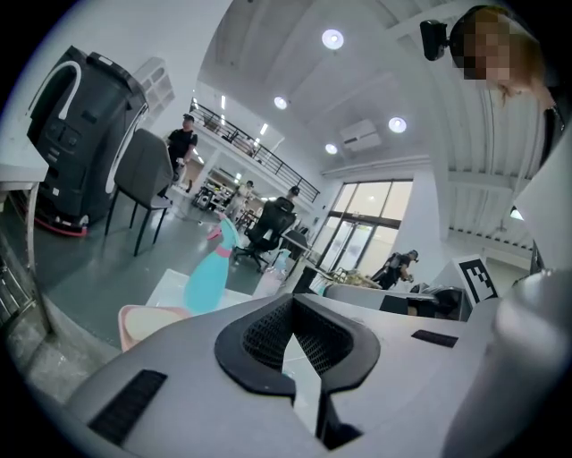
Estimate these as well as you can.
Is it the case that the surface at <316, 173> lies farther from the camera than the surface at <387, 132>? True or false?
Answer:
true
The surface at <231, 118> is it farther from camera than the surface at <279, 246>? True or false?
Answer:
true
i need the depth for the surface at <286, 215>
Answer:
1.94 m
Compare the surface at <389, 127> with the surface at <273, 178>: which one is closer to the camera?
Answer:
the surface at <389, 127>
